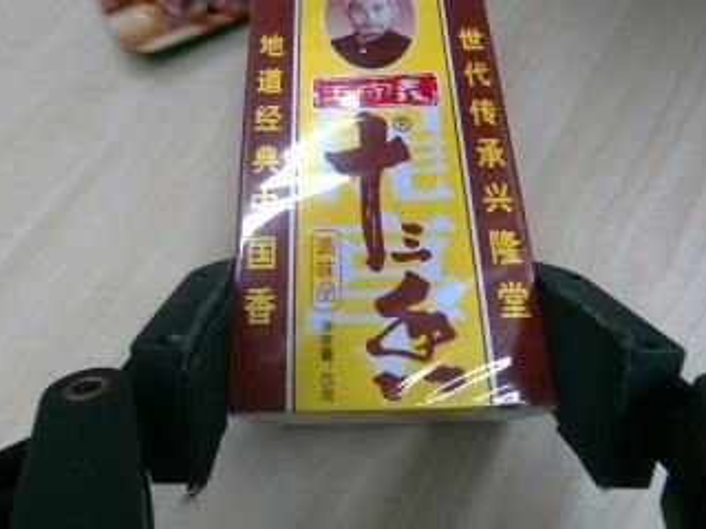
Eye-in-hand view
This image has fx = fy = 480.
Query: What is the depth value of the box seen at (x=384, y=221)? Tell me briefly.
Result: 8.6 centimeters from the camera.
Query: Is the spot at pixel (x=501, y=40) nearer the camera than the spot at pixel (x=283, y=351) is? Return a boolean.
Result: False
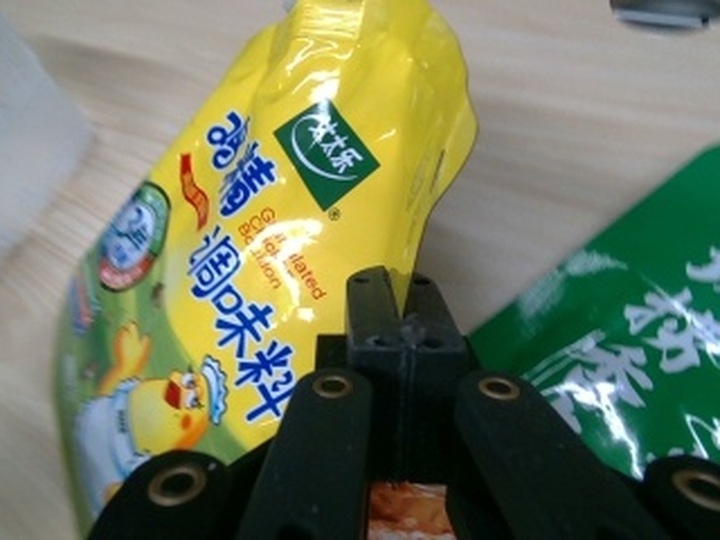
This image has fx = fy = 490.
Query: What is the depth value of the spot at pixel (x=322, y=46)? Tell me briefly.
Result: 13.0 centimeters from the camera.
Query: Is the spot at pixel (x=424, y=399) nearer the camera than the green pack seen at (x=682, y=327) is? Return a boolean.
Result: True
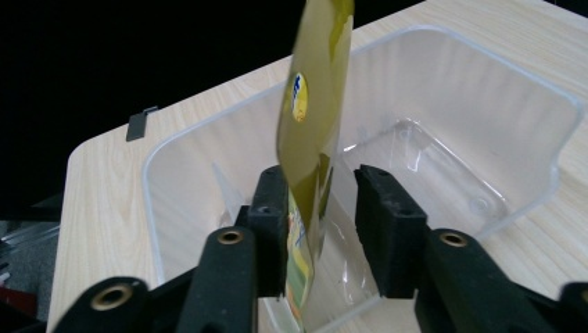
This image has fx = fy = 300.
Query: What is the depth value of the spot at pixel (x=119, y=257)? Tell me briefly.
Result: 26.2 centimeters from the camera.
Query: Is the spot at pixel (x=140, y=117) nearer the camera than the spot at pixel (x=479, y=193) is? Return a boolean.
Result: False
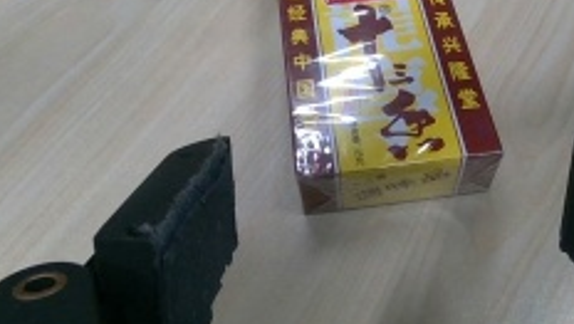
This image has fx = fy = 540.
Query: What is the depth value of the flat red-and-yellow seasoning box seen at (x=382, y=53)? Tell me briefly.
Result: 16.6 centimeters from the camera.
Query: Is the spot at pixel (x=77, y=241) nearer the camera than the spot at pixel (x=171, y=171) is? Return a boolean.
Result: False
